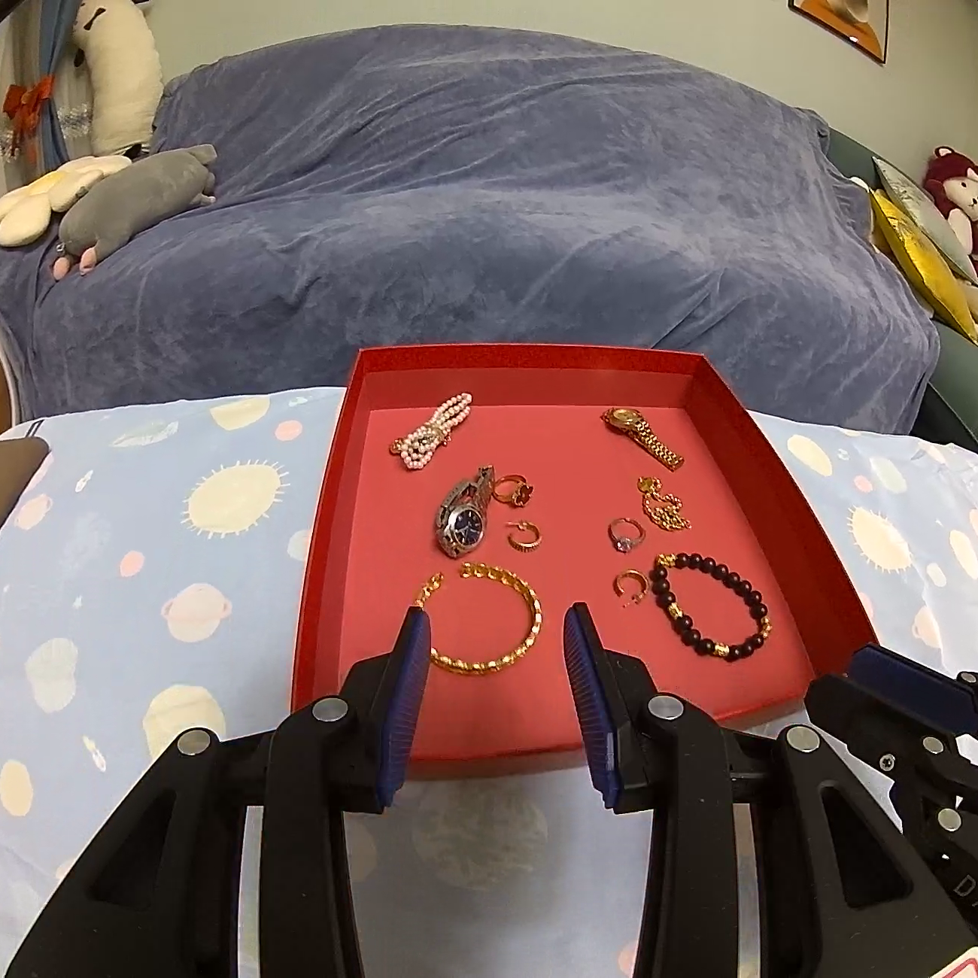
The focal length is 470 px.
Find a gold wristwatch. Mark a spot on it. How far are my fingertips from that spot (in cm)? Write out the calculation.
Where the fingertips would meet: pixel (498, 627), depth ≈ 13.1 cm
Gold wristwatch: pixel (628, 422), depth ≈ 29.7 cm
Ahead = object depth - fingertip depth = 29.7 - 13.1 = 16.6 cm
Right of the fingertips ≈ 8.6 cm
Down from the fingertips ≈ -9.0 cm
Total distance = sqrt(ahead^2 + right^2 + down^2) = sqrt(16.6^2 + 8.6^2 + (-9.0)^2) = 20.7 cm
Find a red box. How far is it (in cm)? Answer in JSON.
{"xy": [536, 422], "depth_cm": 31.0}
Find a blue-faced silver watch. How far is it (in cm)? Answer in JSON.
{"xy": [460, 520], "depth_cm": 23.1}
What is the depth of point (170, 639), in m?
0.183
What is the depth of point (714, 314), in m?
0.691
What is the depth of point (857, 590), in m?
0.235
